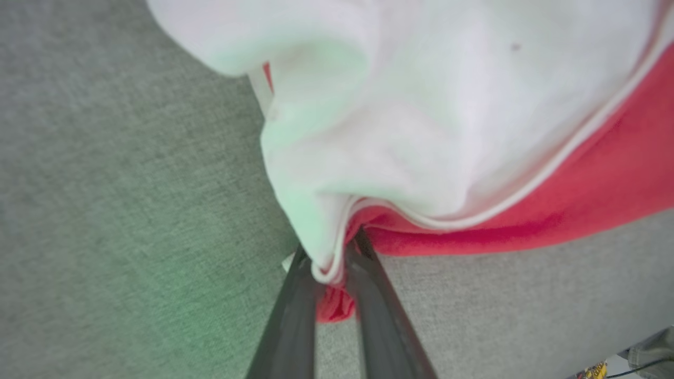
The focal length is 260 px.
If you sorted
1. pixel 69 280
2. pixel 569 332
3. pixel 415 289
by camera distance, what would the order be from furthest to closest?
pixel 569 332, pixel 415 289, pixel 69 280

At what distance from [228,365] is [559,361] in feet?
0.632

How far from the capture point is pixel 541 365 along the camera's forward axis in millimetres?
147

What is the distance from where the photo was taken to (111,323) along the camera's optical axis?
0.275ft

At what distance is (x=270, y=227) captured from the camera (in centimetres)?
8.4

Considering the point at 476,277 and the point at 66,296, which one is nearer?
the point at 66,296

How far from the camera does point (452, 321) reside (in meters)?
0.119

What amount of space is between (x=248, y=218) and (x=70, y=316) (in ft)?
0.230

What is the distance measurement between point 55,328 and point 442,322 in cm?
15.1

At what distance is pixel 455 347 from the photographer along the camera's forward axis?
0.410ft

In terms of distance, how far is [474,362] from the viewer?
0.434 ft

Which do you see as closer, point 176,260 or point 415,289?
point 176,260

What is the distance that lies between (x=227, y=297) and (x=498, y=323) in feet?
0.426

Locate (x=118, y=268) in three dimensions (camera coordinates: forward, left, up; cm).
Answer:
(7.9, 6.9, -2.8)

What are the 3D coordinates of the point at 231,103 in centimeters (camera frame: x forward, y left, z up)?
(7.2, 2.9, 2.2)

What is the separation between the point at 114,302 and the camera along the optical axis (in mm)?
82

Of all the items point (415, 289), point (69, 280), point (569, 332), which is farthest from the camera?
point (569, 332)

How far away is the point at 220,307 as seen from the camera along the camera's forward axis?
8.9 centimetres

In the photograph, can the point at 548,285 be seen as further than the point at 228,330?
Yes

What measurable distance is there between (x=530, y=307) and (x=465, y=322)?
0.123 feet

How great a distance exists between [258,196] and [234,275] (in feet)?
0.097

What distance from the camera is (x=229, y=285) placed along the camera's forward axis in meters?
0.087

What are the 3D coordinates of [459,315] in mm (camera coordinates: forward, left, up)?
(119, -59, -64)
